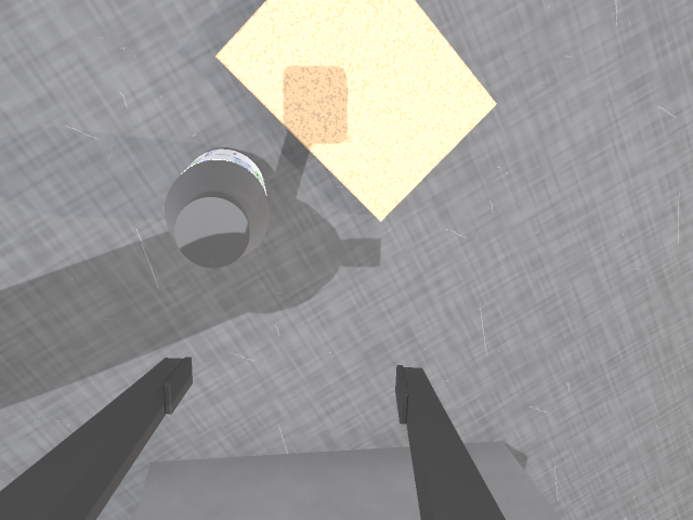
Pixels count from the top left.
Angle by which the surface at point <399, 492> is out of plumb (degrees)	0°
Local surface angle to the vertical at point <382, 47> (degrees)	90°
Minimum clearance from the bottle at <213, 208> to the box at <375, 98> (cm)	3 centimeters
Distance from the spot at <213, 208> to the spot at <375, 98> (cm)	15 centimeters
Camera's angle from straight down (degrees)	20°
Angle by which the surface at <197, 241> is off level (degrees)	0°
